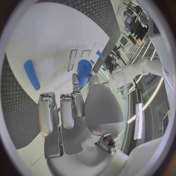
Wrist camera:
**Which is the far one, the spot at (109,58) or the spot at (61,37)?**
The spot at (109,58).

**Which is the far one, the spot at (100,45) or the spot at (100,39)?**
The spot at (100,45).

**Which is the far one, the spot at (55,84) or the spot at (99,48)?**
The spot at (99,48).

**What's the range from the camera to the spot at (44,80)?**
Approx. 9.1 cm.

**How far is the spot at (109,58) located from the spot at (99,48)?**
Approx. 153.5 cm.

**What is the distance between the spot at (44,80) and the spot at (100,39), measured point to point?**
Approx. 22.6 cm.

